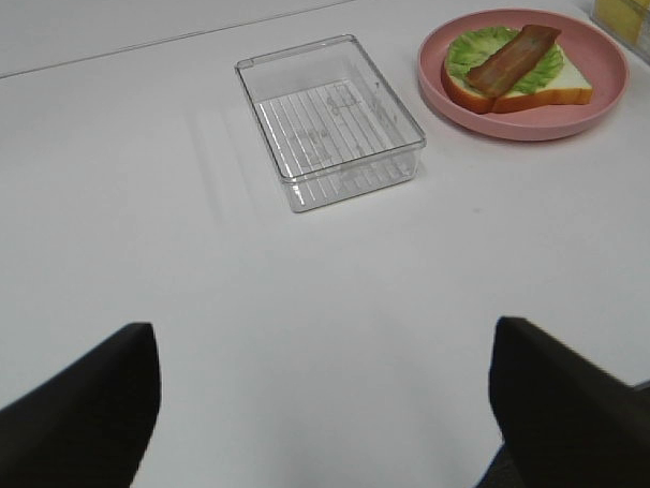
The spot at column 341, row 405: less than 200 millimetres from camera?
no
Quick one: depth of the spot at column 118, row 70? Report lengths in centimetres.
It's about 62.9 centimetres away.
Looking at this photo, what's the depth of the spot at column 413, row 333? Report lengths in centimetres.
39.5 centimetres or so.
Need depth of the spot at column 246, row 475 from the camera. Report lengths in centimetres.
The spot at column 246, row 475 sits about 34.1 centimetres away.
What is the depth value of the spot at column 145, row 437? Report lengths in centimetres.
That's 11.4 centimetres.
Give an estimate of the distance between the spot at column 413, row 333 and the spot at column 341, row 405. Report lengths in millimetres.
It's about 76 millimetres.
